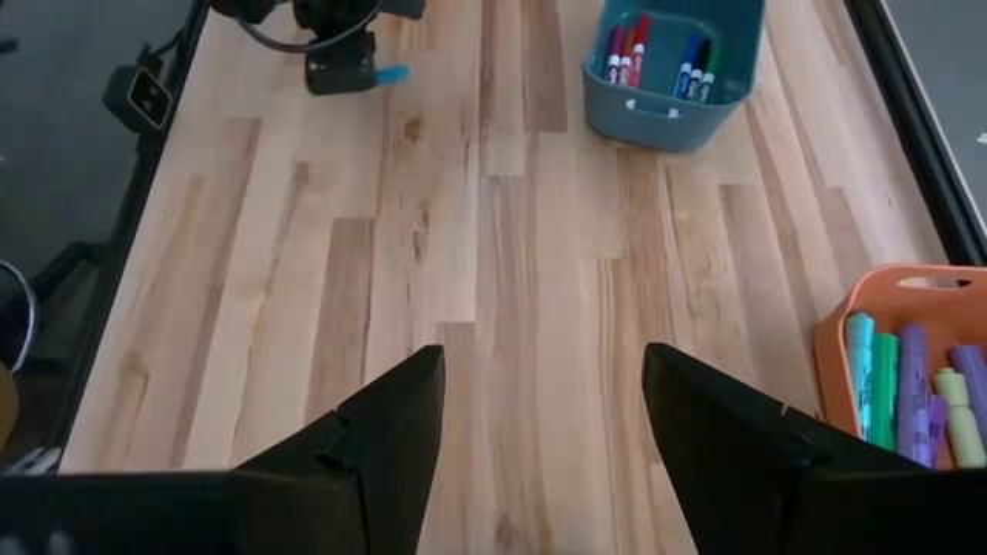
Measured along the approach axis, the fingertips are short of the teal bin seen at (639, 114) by 35.9 cm.
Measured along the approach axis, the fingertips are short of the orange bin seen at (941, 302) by 24.2 cm.
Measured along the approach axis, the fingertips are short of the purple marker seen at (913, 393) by 21.3 cm.
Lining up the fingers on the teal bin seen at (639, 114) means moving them 10.7 cm to the right and 3.6 cm up.
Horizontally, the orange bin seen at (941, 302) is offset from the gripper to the right.
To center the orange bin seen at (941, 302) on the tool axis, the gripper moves 31.4 cm to the right and 9.1 cm down.
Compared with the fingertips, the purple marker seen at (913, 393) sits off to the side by 28.9 cm to the right.
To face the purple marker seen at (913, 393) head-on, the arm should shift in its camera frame down.
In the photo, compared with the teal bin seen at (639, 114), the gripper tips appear lower.
